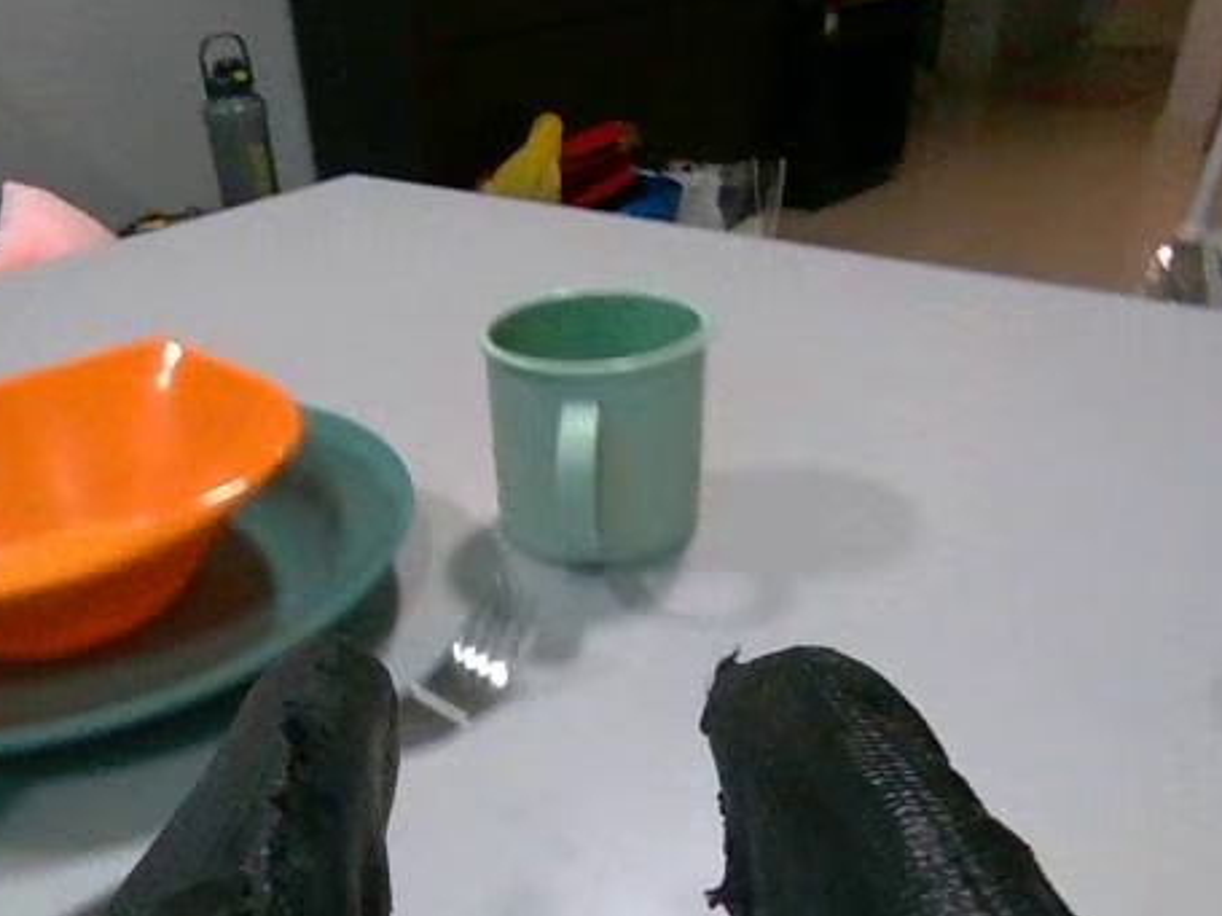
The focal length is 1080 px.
Tell me how wide the green mug located at (592, 372) is. Use a full sentence.
Width-wise, the green mug located at (592, 372) comes in at 7.4 cm.
Give me the depth of the green mug located at (592, 372). Use a full sentence.
The camera sees the green mug located at (592, 372) at a depth of 35.2 cm.
how far away is the fork located at (471, 675) from the camera in this shot
Use a full sentence.
The scene depth at the fork located at (471, 675) is 34.2 cm.
I'd like the distance from the camera to the orange bowl located at (30, 514). Use a full sentence.
From the look of it, the orange bowl located at (30, 514) is 42.1 cm from the camera.
